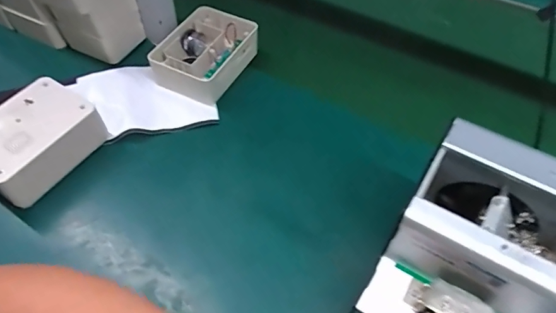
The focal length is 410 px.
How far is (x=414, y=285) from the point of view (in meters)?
0.344

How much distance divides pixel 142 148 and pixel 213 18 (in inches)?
9.71

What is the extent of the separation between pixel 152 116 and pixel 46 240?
220 millimetres

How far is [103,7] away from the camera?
1.882ft

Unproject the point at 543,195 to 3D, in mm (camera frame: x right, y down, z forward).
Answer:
(217, 32, 342)

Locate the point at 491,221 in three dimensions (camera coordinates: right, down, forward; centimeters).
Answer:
(16.7, 5.1, 32.7)

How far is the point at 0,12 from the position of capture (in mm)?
631

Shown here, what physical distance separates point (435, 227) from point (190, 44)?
450 millimetres

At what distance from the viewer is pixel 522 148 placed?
0.350 metres

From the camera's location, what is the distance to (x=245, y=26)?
23.96 inches

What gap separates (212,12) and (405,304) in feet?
1.625

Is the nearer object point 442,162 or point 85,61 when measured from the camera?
point 442,162

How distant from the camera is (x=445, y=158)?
1.186 feet

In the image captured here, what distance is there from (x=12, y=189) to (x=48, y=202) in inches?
1.70

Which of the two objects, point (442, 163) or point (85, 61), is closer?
point (442, 163)

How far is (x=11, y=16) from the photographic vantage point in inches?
24.66

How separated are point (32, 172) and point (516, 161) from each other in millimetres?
490

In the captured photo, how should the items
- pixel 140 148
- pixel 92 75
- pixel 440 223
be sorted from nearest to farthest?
pixel 440 223 < pixel 140 148 < pixel 92 75

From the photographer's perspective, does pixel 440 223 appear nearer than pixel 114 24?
Yes

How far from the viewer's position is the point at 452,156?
0.357 m

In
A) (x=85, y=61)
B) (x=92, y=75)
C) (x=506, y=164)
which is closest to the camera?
(x=506, y=164)

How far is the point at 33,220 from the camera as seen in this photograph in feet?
1.534

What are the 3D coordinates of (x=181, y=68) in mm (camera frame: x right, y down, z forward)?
(-133, -120, 560)
